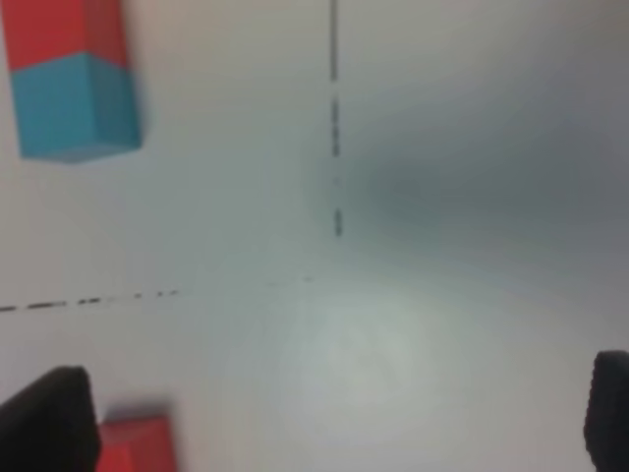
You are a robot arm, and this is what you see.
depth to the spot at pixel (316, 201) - 308 mm
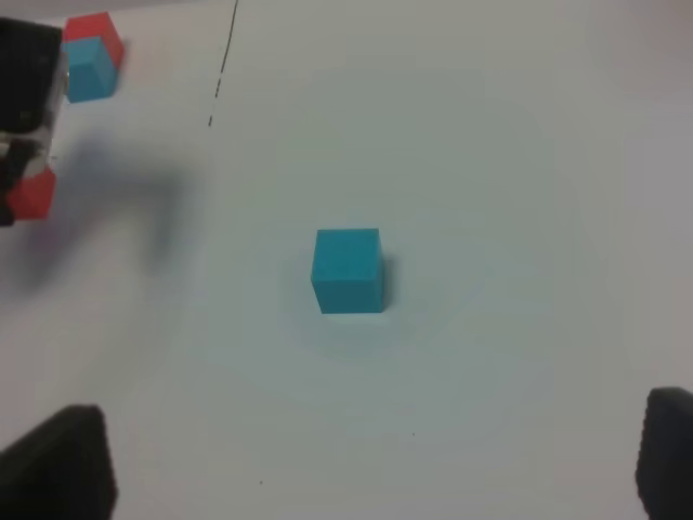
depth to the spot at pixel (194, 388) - 418 mm
